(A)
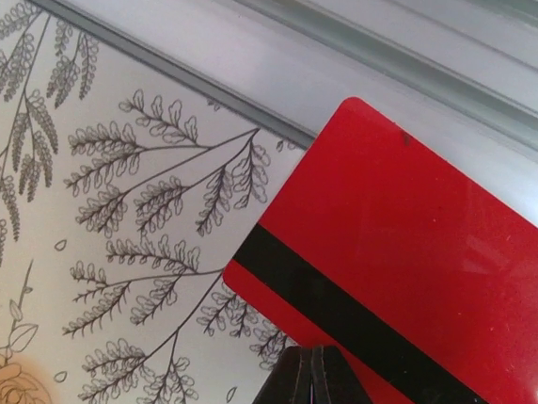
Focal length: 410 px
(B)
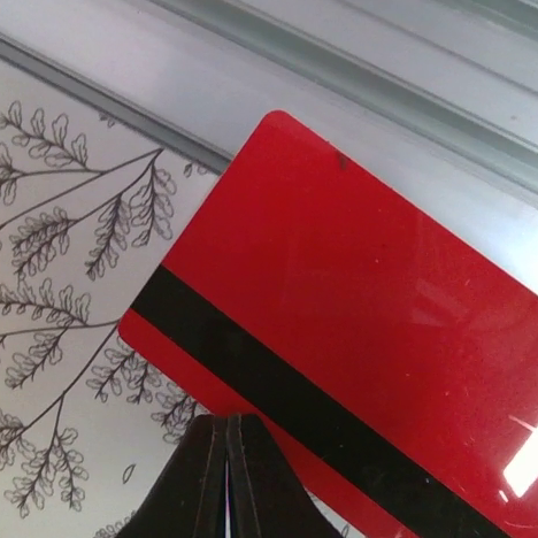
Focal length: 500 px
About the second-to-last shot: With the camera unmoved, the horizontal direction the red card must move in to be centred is left.
